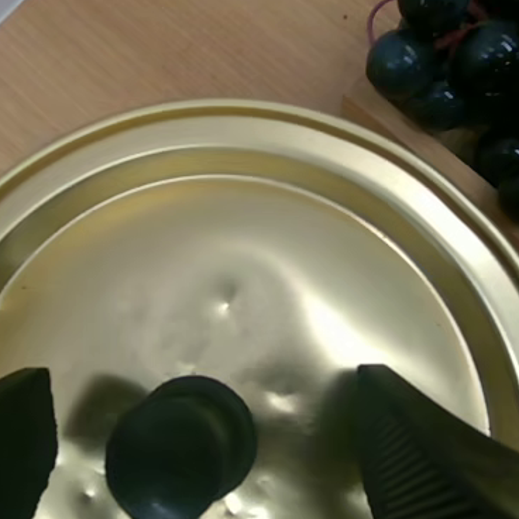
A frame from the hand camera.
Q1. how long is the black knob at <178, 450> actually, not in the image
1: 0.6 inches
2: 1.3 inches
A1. 2

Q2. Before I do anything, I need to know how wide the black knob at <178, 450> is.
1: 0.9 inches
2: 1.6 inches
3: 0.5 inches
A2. 1

